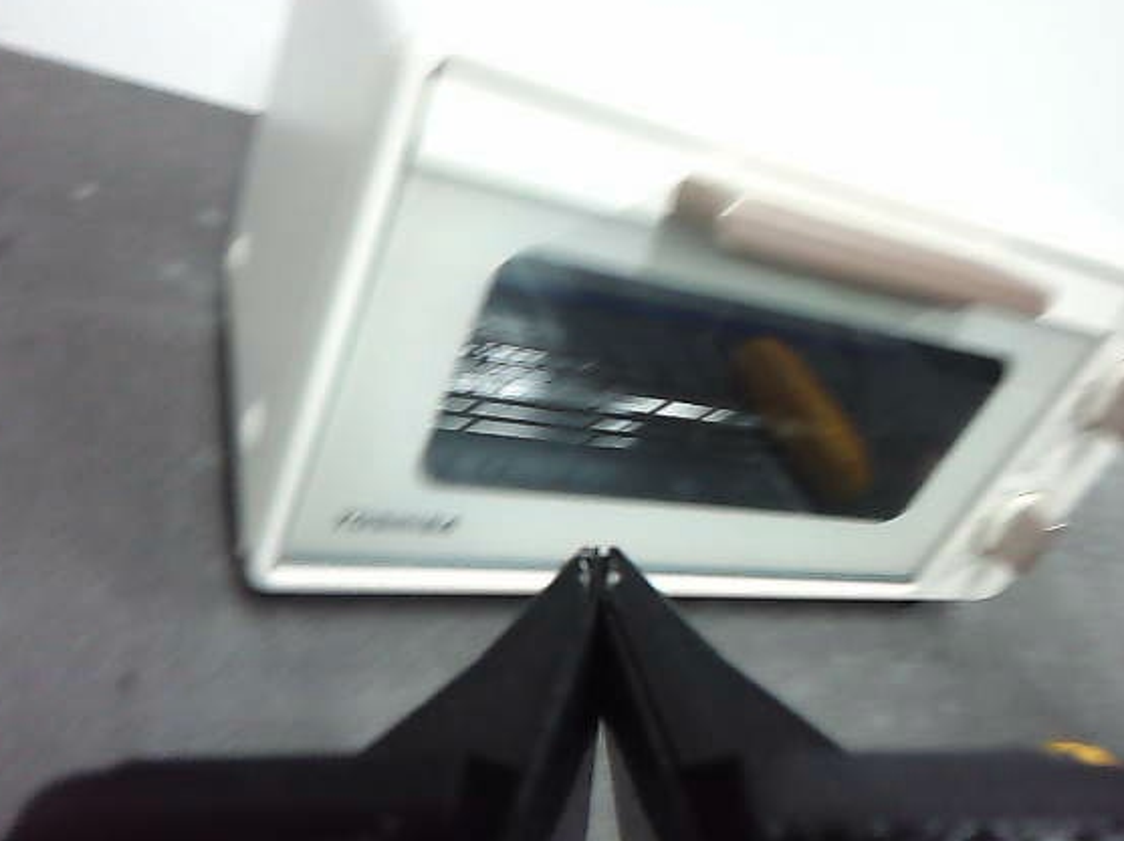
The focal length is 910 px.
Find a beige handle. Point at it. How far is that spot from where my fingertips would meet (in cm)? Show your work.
Where the fingertips would meet: pixel (605, 614), depth ≈ 12.3 cm
Beige handle: pixel (836, 251), depth ≈ 25.8 cm
Forward = object depth - fingertip depth = 25.8 - 12.3 = 13.5 cm
Right of the fingertips ≈ 6.6 cm
Down from the fingertips ≈ -7.0 cm
Straight-line distance = √(forward² + right² + down²) = √(13.5² + 6.6² + (-7.0)²) = 16.6 cm
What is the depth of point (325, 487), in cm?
28.2
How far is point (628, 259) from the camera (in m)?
0.264
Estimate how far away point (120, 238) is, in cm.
47.1
